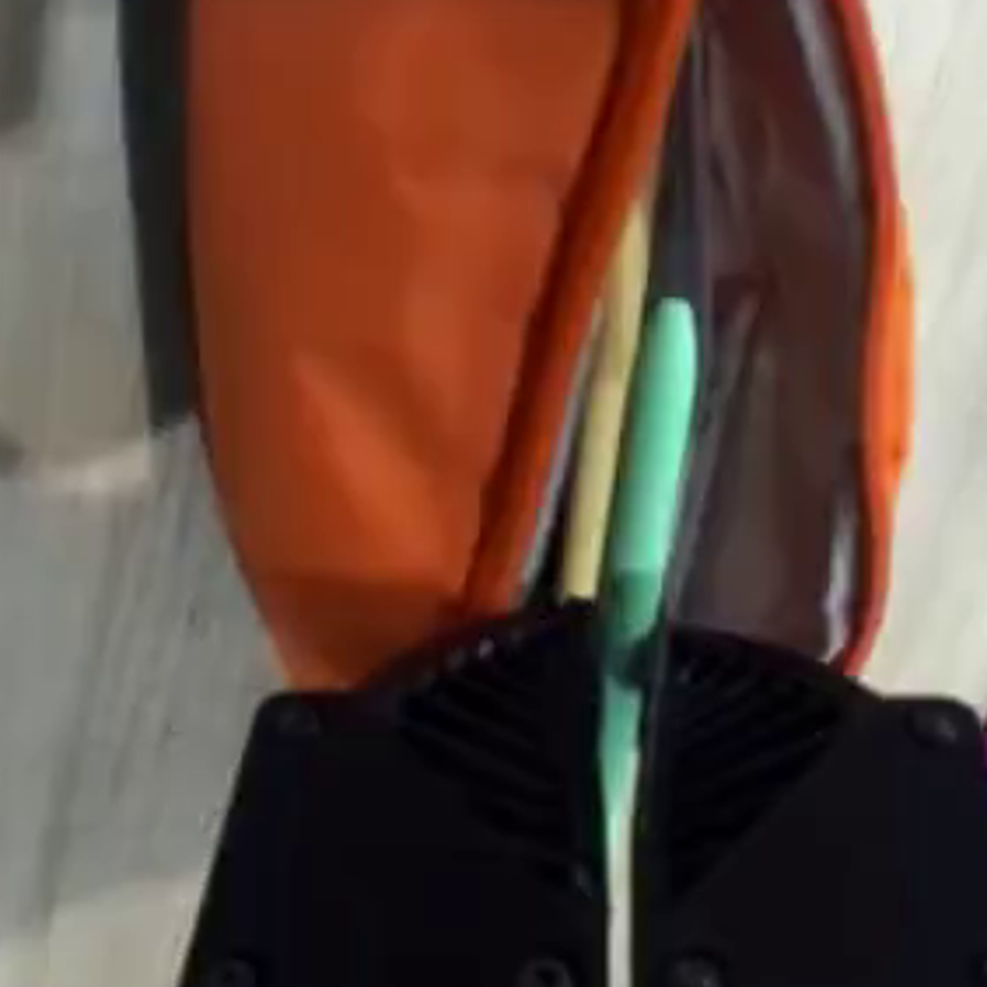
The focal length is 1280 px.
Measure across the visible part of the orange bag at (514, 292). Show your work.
Physical size ≈ 13.5 cm
Edges: (150, 307), (905, 276)
Size in the image = √((905 − 150)² + (307 − 276)²) = 756 px
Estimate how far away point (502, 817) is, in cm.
15.0
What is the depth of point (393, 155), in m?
0.182
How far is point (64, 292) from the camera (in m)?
0.224
